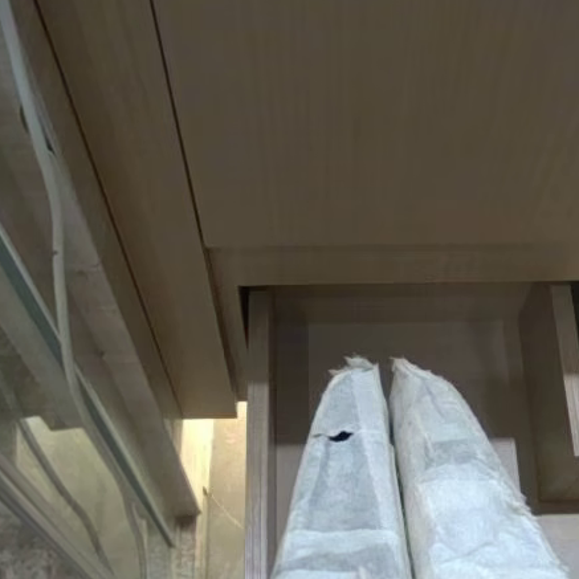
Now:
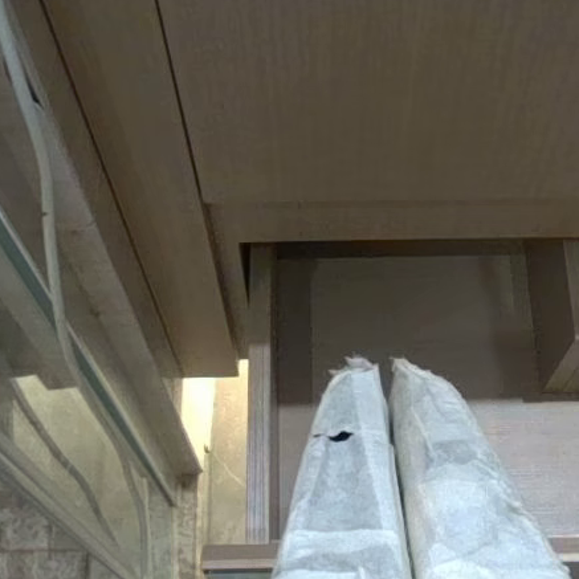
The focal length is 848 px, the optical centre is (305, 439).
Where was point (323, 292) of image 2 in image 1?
[319, 335]
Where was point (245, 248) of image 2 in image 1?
[244, 292]
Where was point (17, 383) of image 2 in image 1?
[25, 422]
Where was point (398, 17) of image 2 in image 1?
[388, 74]
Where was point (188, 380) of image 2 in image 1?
[188, 422]
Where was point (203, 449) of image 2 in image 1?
[202, 491]
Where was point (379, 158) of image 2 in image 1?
[372, 205]
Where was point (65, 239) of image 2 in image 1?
[73, 280]
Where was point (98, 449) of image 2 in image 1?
[99, 490]
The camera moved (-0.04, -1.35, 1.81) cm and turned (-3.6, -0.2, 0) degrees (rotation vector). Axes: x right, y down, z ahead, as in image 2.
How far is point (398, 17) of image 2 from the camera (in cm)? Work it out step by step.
Same point in image 1: (388, 74)
Lens distortion: small
Corrected for the turn = (388, 74) rotated by (3.6, 0.2, 0) degrees = (394, 9)
Parallax in y = 9 - 17 = -8 px, too small to triangulate
Depth ≈ 42.3 cm
